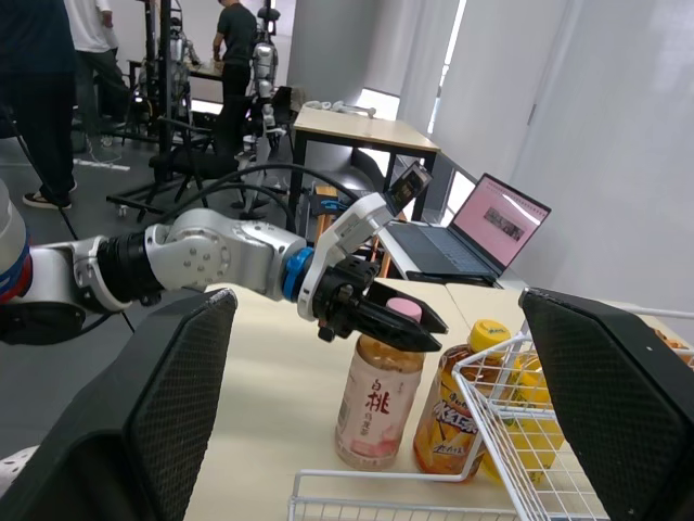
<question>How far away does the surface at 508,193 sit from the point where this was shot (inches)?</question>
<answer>Looks like 46.4 inches.</answer>
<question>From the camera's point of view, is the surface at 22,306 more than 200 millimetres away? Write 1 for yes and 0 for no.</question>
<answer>1</answer>
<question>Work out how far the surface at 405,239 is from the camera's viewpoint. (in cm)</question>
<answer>Depth: 119.8 centimetres.</answer>
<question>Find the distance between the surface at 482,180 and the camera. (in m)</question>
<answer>Its depth is about 1.297 metres.</answer>
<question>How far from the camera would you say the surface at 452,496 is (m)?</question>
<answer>It's roughly 0.385 metres from the lens.</answer>
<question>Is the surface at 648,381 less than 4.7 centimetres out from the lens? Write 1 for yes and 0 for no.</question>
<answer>0</answer>
